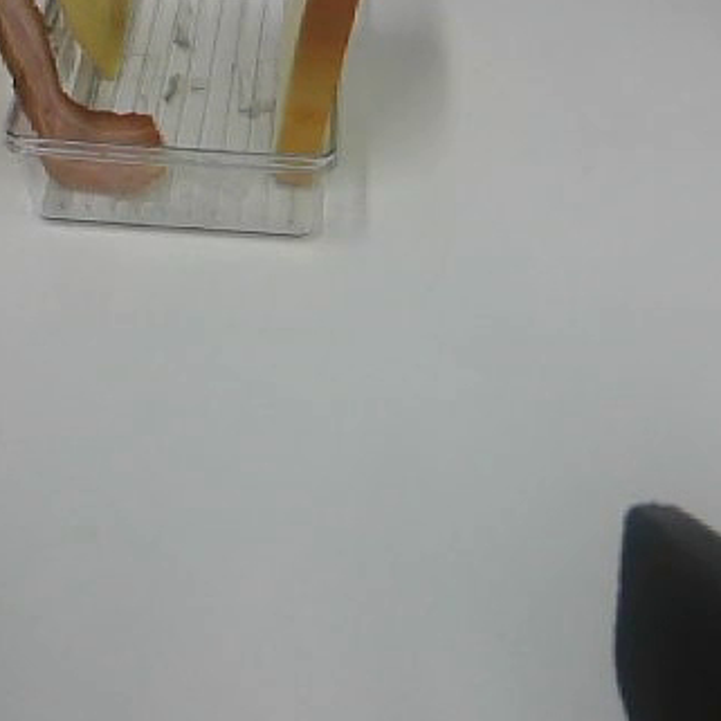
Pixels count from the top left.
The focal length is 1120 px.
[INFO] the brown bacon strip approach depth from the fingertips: 35.2 cm.
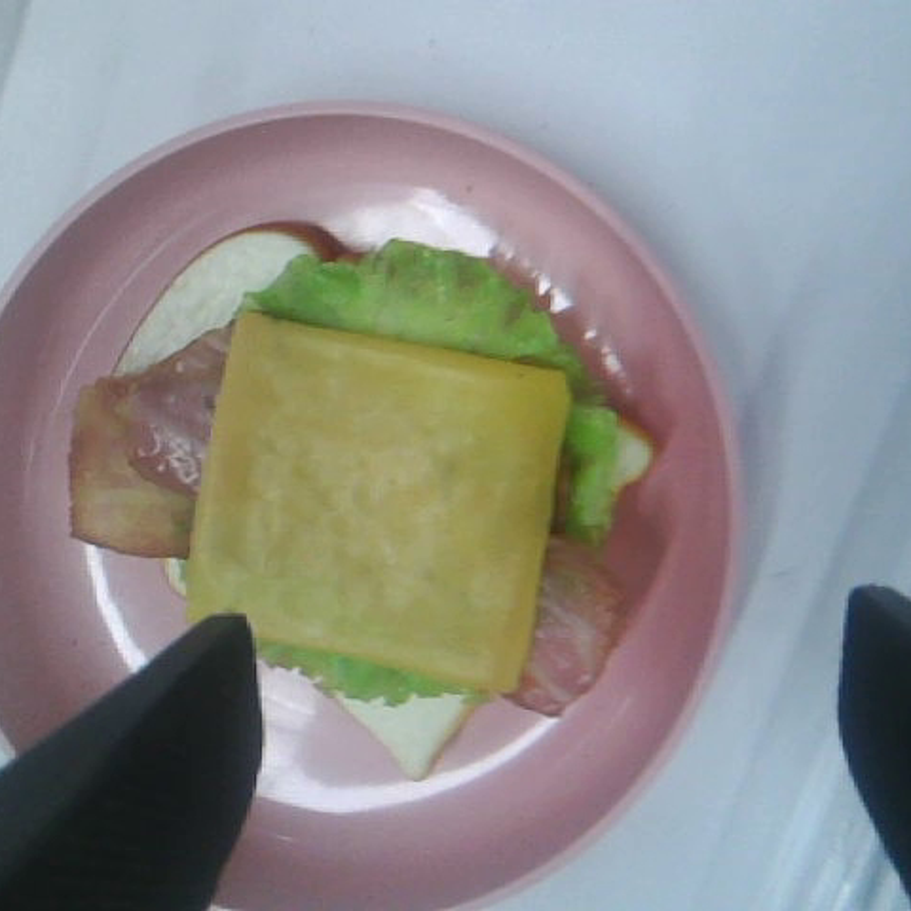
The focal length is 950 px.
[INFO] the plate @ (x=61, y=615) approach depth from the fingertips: 13.0 cm.
